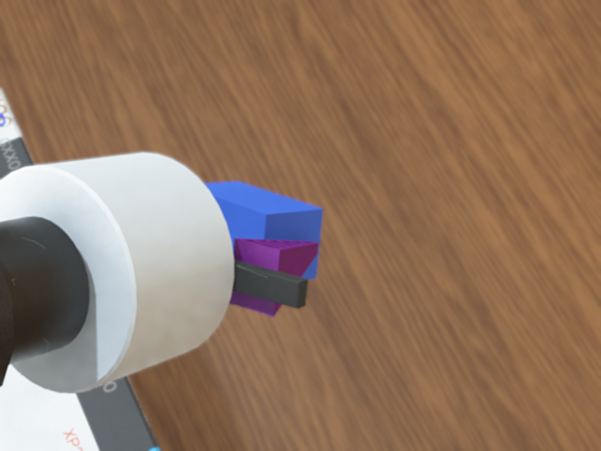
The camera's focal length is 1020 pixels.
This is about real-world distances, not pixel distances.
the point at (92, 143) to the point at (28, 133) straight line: 9 centimeters
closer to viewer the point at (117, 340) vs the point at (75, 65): the point at (117, 340)
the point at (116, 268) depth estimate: 32 centimeters
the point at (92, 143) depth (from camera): 138 centimeters
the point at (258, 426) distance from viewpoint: 122 centimeters
